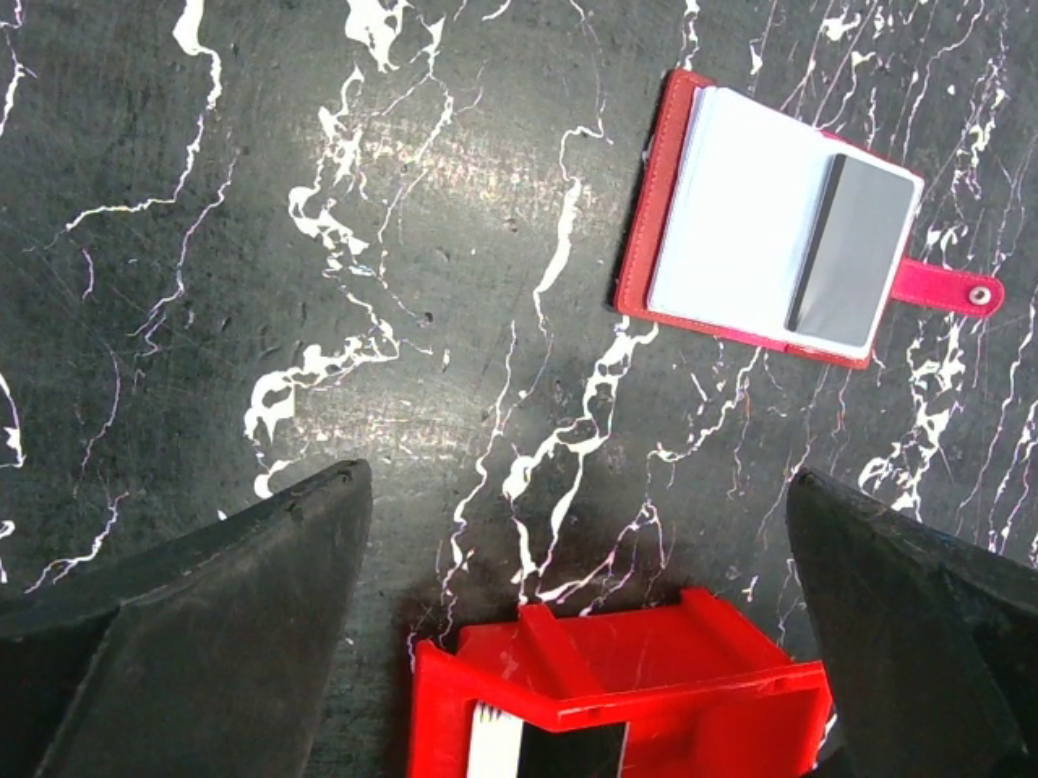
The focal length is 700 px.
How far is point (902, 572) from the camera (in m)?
0.10
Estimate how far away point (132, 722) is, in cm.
7.3
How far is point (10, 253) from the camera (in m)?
0.22
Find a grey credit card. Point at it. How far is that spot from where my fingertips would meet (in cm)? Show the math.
Where the fingertips would meet: pixel (576, 479), depth: about 14.9 cm
Grey credit card: pixel (853, 252), depth: about 34.2 cm
Forward = object depth - fingertip depth = 34.2 - 14.9 = 19.3 cm
Right of the fingertips: about 13.3 cm
Down from the fingertips: about -8.8 cm
Distance = sqrt(forward^2 + right^2 + down^2) = sqrt(19.3^2 + 13.3^2 + (-8.8)^2) = 25.0 cm
